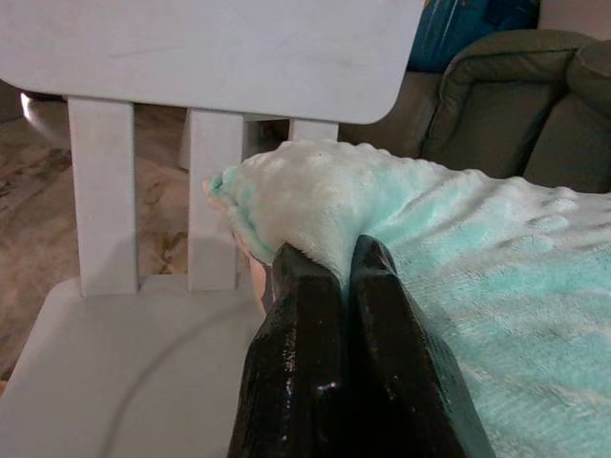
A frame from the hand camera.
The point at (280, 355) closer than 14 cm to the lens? Yes.
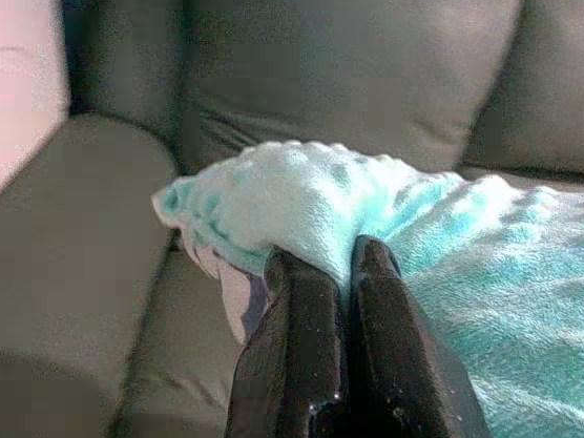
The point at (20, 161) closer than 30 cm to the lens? No.
